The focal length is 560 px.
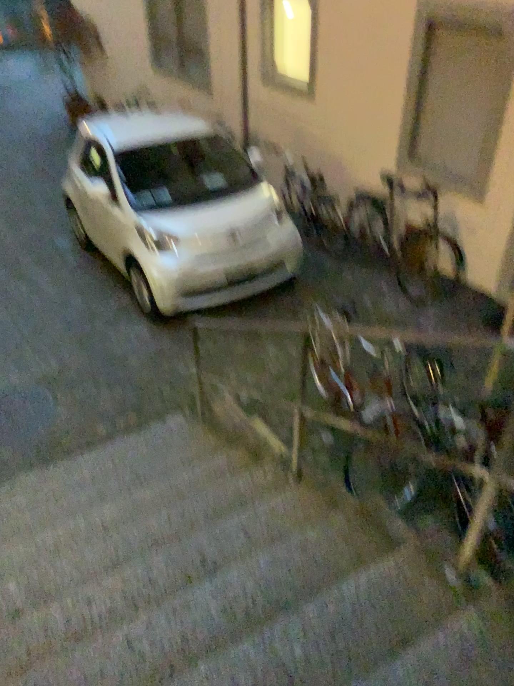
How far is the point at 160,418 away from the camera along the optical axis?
442 centimetres

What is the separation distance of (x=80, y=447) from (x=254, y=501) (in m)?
1.96

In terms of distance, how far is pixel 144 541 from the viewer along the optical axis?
264 centimetres

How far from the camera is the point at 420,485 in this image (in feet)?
12.0

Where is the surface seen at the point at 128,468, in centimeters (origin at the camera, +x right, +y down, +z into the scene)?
(-82, 86, 364)

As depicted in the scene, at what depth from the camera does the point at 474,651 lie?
1497 mm

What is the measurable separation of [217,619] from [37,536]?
149 centimetres

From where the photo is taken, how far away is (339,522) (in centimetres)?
239

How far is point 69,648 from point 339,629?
990 millimetres

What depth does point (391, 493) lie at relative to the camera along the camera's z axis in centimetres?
364

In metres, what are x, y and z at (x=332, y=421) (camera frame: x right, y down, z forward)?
(0.58, 0.65, 4.28)

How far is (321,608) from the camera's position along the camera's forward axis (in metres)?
1.76

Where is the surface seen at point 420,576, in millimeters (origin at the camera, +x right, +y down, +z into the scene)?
(533, 779, 1829)

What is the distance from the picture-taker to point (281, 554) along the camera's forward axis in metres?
2.18

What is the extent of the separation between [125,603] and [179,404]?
2426mm

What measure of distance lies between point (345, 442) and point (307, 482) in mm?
505

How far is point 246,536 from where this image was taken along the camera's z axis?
245 centimetres
